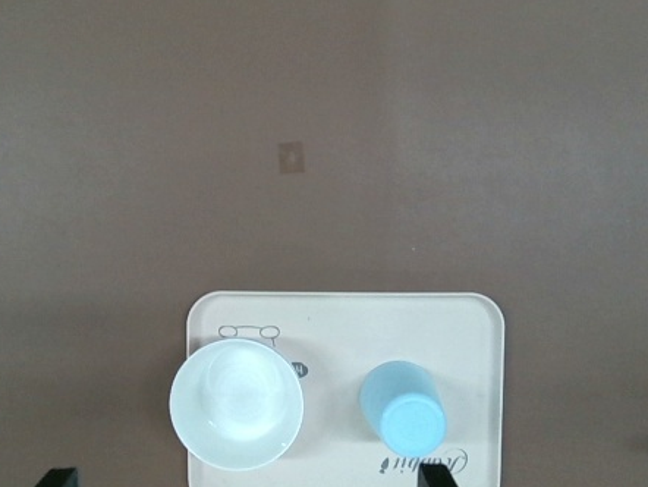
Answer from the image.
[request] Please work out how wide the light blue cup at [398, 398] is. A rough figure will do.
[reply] approximately 6cm
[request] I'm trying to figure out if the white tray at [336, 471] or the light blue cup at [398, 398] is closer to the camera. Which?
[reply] the light blue cup
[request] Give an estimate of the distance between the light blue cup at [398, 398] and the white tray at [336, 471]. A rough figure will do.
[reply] approximately 14cm
